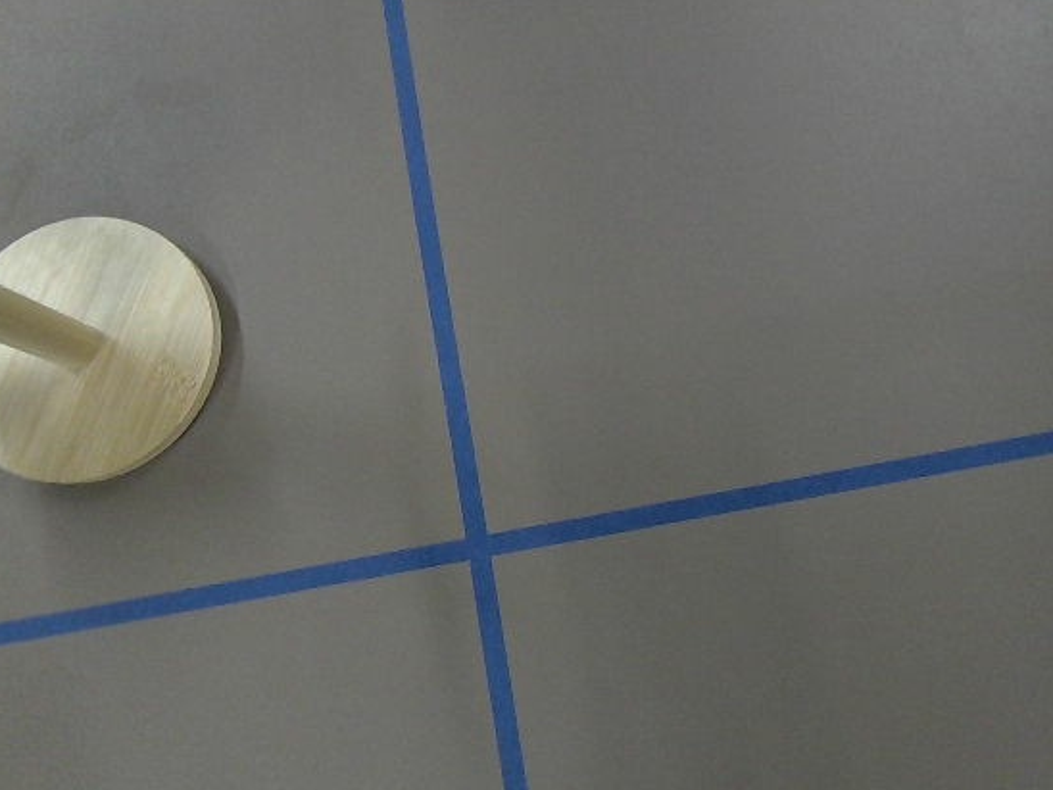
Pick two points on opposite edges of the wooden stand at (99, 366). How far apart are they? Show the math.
Actual size ≈ 11.5 cm
Edge pixels: (99, 218), (99, 479)
Apparent size = 479 - 218 = 261 px
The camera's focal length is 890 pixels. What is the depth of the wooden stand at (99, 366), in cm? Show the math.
Distance from the camera = focal length × actual size / apparent size = 890 × 11.5 / 261 = 39.2 cm
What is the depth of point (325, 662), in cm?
38.7
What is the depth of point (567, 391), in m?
0.403
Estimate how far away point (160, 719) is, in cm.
38.2
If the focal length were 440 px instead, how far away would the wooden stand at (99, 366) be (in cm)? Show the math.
Distance from the camera = focal length × actual size / apparent size = 440 × 11.5 / 261 = 19.4 cm
